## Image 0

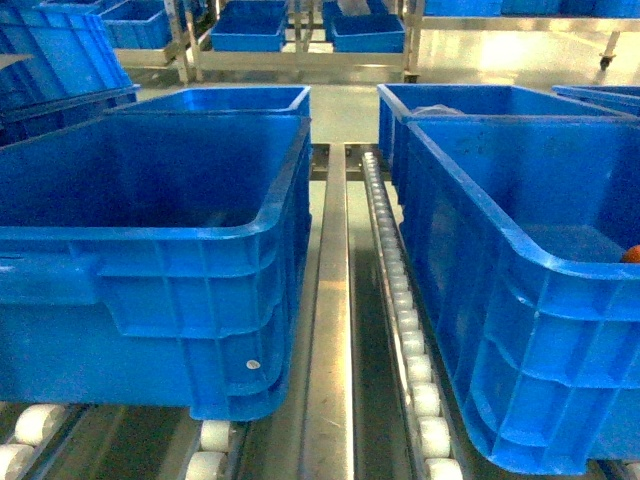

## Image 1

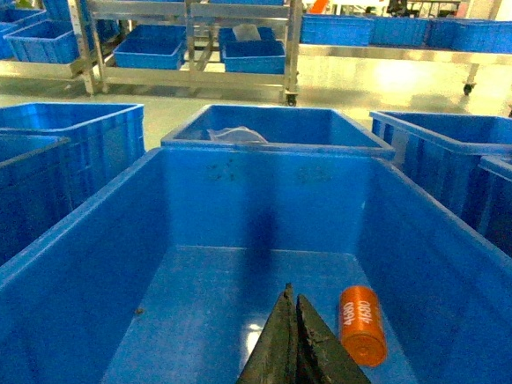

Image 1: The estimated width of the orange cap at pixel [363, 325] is 0.042 m.
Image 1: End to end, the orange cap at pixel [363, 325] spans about 0.085 m.
